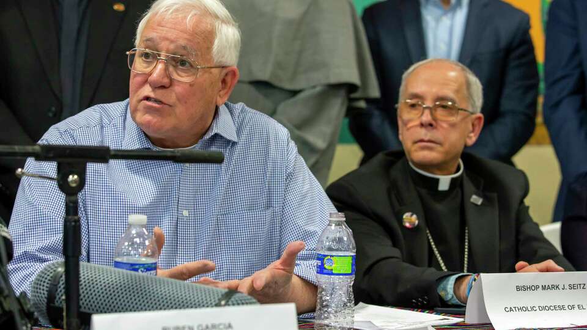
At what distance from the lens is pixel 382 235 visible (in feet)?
21.1

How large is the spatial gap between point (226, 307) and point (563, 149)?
5.46m

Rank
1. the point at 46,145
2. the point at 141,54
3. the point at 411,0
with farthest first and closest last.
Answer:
the point at 411,0 → the point at 141,54 → the point at 46,145

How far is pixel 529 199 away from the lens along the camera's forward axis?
10.8m

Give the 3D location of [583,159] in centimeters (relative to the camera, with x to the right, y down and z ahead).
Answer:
(145, -3, 788)

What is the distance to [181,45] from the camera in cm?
538

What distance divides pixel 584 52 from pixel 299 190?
3.15 metres

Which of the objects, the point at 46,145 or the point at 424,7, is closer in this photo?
the point at 46,145

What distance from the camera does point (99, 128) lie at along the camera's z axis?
543cm

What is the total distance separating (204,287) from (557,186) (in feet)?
26.0

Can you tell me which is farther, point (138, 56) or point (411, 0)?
point (411, 0)

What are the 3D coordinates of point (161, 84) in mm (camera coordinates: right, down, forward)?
(-440, -270, 5262)

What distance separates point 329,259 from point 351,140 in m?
5.55

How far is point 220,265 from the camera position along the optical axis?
17.5ft

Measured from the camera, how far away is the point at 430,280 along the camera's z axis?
544 centimetres

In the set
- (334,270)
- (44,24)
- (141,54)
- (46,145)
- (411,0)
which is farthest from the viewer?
(411,0)

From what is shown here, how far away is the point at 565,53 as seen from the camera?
28.1 ft

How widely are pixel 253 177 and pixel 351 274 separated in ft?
3.66

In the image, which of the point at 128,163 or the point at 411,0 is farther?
the point at 411,0

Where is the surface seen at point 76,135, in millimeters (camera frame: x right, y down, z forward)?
(-732, -100, 5320)

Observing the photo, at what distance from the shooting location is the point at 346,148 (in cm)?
995

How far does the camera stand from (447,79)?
7086mm

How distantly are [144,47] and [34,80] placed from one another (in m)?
1.74
